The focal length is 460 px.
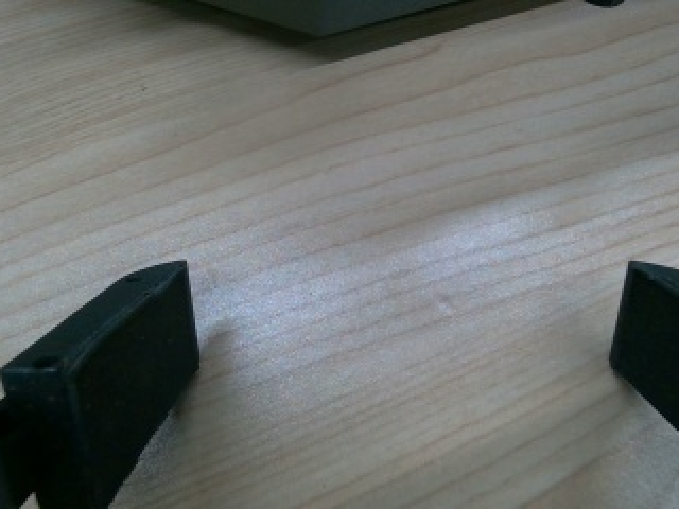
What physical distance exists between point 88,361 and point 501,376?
0.257ft

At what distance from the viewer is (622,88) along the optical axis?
0.449 ft

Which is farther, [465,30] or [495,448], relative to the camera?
[465,30]

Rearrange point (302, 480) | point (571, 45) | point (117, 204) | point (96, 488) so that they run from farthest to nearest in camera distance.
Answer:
point (571, 45) → point (117, 204) → point (302, 480) → point (96, 488)

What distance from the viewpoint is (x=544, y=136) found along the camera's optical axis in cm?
12.9

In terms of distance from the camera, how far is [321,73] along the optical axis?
0.466ft

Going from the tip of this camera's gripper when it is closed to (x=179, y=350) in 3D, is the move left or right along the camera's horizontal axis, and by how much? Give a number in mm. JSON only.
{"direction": "left", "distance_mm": 42}

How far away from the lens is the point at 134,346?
0.233 feet

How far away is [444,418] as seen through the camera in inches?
3.72

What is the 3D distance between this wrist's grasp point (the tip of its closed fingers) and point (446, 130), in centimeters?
4.9

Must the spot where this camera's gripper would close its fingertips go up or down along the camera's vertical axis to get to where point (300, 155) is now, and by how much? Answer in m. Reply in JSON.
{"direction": "up", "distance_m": 0.035}

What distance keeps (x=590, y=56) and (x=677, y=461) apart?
119mm

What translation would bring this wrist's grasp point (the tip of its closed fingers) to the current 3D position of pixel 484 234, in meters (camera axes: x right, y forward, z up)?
(0.023, 0.001, 0.013)

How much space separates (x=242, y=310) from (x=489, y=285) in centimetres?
5.8

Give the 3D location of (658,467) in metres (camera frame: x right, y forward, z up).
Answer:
(0.064, 0.089, -0.042)

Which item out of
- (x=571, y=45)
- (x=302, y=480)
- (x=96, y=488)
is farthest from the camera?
(x=571, y=45)

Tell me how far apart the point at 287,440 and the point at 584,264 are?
0.264 ft

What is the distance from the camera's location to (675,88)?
136 mm

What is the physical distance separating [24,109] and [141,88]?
0.034 metres

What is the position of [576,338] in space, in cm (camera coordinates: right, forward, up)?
(5.3, 10.2, -1.9)

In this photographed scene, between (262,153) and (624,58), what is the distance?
0.389ft

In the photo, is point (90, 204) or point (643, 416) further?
point (90, 204)

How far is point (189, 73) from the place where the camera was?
0.143m

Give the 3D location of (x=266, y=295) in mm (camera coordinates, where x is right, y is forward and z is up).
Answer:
(-17, 108, -10)

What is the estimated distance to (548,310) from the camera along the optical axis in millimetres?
105

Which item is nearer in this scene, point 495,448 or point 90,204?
point 495,448

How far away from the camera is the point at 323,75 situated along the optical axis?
0.465ft
